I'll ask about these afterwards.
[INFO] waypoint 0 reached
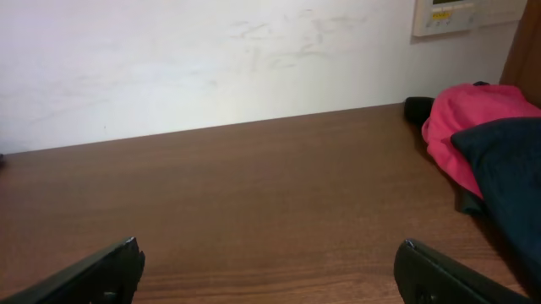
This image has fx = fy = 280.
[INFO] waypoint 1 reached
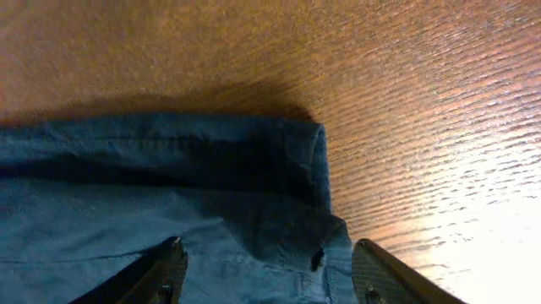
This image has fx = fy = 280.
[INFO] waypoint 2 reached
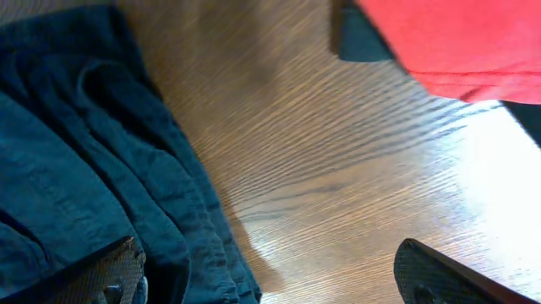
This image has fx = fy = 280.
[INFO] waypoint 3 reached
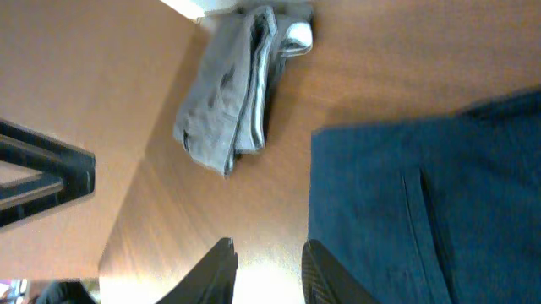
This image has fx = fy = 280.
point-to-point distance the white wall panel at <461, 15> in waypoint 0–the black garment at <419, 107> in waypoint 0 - 19.1 cm
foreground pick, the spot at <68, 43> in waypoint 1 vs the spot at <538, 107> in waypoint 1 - the spot at <538, 107> in waypoint 1
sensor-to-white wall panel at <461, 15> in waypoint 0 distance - 52.5 cm
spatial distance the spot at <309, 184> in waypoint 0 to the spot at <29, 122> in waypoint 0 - 63.9 cm
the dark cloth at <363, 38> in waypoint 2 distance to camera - 12.8 cm
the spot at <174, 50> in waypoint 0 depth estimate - 55.3 cm
